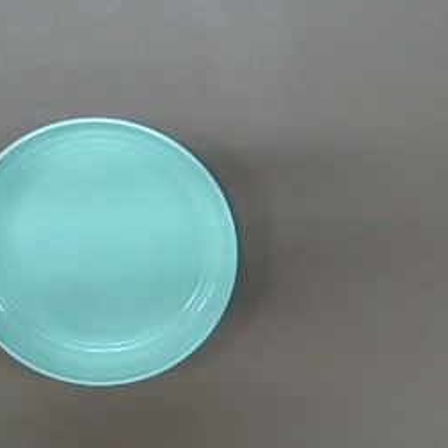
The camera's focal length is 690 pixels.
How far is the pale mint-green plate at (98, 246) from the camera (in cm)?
50.7
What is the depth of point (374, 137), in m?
0.499
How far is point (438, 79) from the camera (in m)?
0.490
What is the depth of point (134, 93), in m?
0.488
